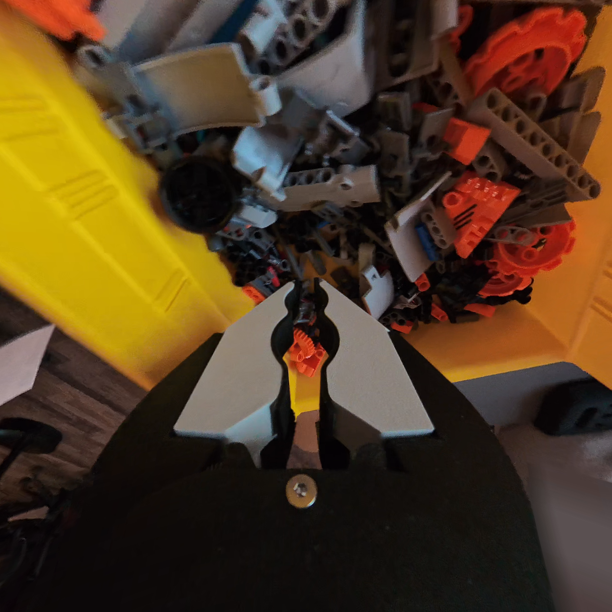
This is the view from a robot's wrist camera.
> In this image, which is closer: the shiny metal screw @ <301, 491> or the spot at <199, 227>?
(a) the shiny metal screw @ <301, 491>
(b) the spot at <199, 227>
a
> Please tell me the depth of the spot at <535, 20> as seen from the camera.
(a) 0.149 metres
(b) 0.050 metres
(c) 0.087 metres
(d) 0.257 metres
c
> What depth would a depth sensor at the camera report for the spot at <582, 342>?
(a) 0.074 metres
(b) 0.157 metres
b
